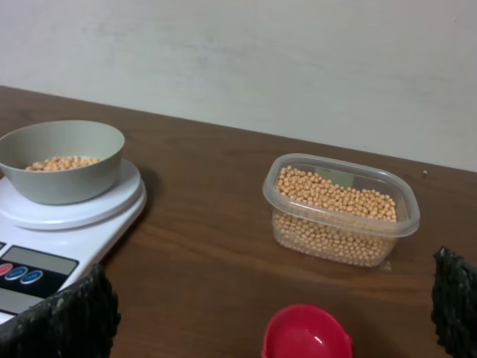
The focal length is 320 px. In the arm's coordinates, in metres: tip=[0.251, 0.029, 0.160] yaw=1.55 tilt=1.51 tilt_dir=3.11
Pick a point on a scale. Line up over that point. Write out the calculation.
Scale: pixel (27, 245)
Where the gripper would land: below the image
Gap right in the image ≈ -0.199 m
Gap up in the image ≈ 0.157 m
Image right, in the arm's axes = (cos(yaw), sin(yaw)) = (cos(1.55), sin(1.55)) = (0.021, 1.000)
Image up, in the arm's axes = (-sin(yaw), cos(yaw)) = (-1.000, 0.021)
Move = gap right × image right + gap up × image up = -0.199 × (0.021, 1.000) + 0.157 × (-1.000, 0.021) = (-0.161, -0.196) m
New position = tip + move = (0.251, 0.029) + (-0.161, -0.196) = (0.090, -0.167) m
Distance to move = √((-0.161)² + (-0.196)²) = 0.254 m
Lined up already (within 0.02 m)? 0.254 ≥ 0.02, so no
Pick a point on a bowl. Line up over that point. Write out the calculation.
Bowl: pixel (82, 138)
Where the gripper would land: below the image
Gap right in the image ≈ -0.207 m
Gap up in the image ≈ 0.287 m
Image right, in the arm's axes = (cos(yaw), sin(yaw)) = (cos(1.55), sin(1.55)) = (0.021, 1.000)
Image up, in the arm's axes = (-sin(yaw), cos(yaw)) = (-1.000, 0.021)
Move = gap right × image right + gap up × image up = -0.207 × (0.021, 1.000) + 0.287 × (-1.000, 0.021) = (-0.291, -0.201) m
New position = tip + move = (0.251, 0.029) + (-0.291, -0.201) = (-0.040, -0.172) m
Distance to move = √((-0.291)² + (-0.201)²) = 0.354 m
Lined up already (within 0.02 m)? 0.354 ≥ 0.02, so no
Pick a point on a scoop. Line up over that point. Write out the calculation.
Scoop: pixel (305, 334)
Where the gripper would land: below the image
Gap right in the image ≈ 0.051 m
Gap up in the image ≈ 0.098 m
Image right, in the arm's axes = (cos(yaw), sin(yaw)) = (cos(1.55), sin(1.55)) = (0.021, 1.000)
Image up, in the arm's axes = (-sin(yaw), cos(yaw)) = (-1.000, 0.021)
Move = gap right × image right + gap up × image up = 0.051 × (0.021, 1.000) + 0.098 × (-1.000, 0.021) = (-0.097, 0.053) m
New position = tip + move = (0.251, 0.029) + (-0.097, 0.053) = (0.154, 0.082) m
Distance to move = √((-0.097)² + 0.053²) = 0.111 m
Lined up already (within 0.02 m)? 0.111 ≥ 0.02, so no
